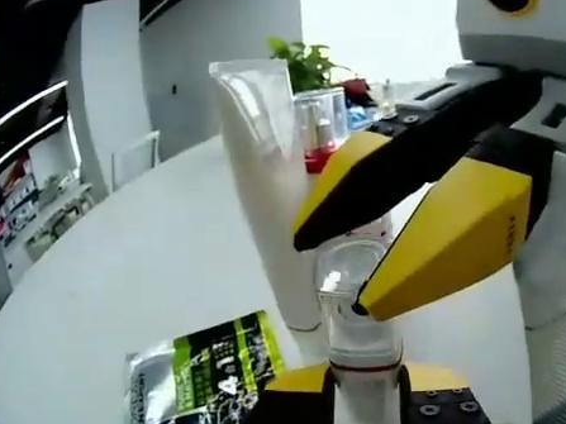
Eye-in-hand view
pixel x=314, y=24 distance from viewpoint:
1.86 m
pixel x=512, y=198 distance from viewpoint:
0.04 m
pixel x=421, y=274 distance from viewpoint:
0.05 m
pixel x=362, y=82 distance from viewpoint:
1.28 m
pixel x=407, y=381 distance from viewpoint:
0.08 m
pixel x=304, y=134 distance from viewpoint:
0.15 m
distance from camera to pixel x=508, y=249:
0.05 m
